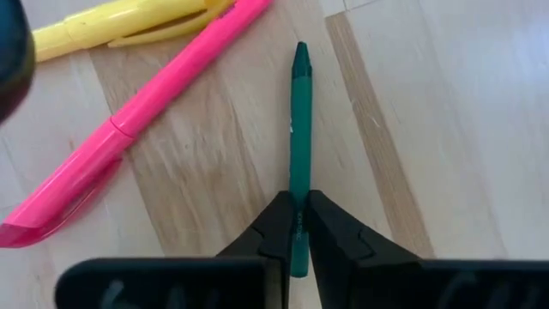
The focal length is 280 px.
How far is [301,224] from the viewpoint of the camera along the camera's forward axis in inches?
3.96

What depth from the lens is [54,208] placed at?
98mm

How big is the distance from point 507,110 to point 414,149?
0.037m

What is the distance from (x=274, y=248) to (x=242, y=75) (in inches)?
2.42

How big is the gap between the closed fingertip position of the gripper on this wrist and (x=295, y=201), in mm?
12

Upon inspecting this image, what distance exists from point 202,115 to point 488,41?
0.349ft

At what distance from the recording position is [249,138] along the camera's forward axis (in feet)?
0.330

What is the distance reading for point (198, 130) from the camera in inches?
3.92

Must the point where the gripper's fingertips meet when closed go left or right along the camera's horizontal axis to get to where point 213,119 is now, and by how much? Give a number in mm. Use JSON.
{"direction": "left", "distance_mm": 33}

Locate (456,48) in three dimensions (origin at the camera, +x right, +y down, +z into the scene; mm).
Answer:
(65, -39, 99)

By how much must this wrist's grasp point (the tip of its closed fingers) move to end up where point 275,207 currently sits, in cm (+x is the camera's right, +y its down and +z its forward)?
(-1.0, -0.3, -2.0)

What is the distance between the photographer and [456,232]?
0.351 ft

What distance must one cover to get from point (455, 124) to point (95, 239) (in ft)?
0.462

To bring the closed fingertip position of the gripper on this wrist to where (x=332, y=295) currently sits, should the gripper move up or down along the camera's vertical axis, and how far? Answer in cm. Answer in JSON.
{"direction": "down", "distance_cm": 1.7}

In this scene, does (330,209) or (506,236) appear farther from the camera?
(506,236)

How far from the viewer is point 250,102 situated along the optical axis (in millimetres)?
99

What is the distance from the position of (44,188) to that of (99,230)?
0.024 metres

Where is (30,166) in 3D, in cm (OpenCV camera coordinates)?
(-8.9, 0.3, 9.9)

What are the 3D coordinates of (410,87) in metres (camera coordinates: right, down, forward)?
(0.049, -0.025, 0.100)

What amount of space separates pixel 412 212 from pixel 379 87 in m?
0.049

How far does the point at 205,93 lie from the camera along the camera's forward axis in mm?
98

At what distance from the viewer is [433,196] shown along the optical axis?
10.5cm

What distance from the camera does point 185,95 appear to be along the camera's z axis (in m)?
0.098

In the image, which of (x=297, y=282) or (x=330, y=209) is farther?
(x=297, y=282)
